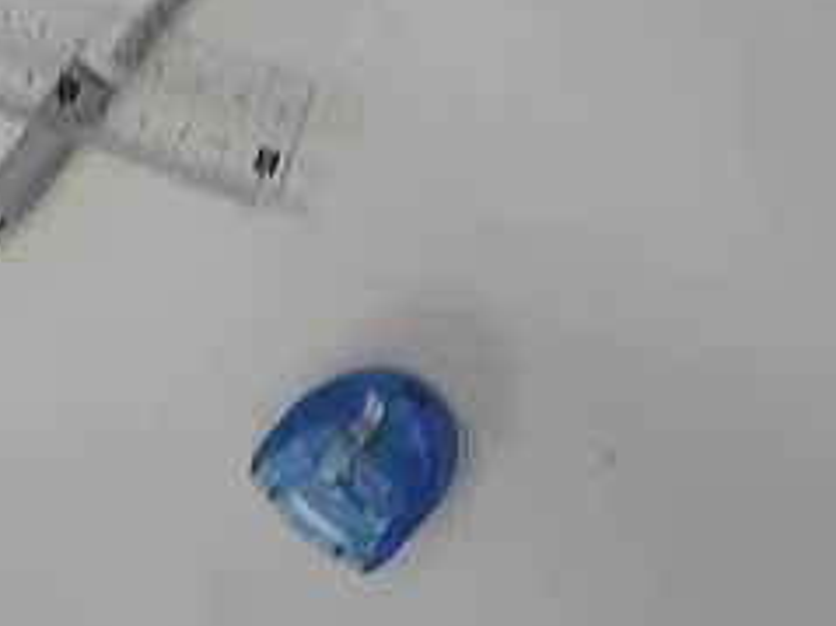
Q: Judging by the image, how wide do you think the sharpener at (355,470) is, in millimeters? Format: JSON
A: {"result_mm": 42}
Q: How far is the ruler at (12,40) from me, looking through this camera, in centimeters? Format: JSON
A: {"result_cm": 38.5}
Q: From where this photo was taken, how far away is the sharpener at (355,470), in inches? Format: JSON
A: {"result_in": 13.9}
